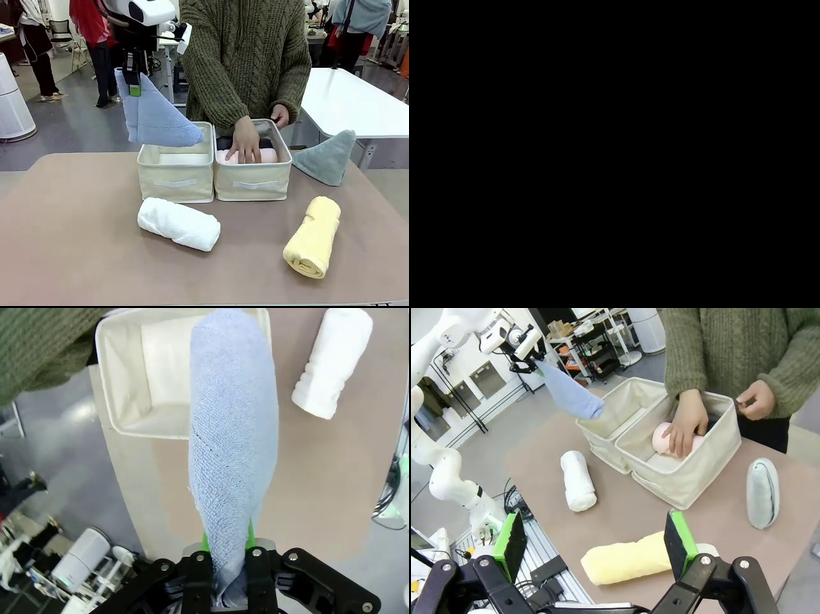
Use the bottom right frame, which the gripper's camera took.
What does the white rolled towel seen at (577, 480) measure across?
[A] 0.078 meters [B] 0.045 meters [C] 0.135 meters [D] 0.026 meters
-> [A] 0.078 meters
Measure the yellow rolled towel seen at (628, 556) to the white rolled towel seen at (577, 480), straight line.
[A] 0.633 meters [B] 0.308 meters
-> [B] 0.308 meters
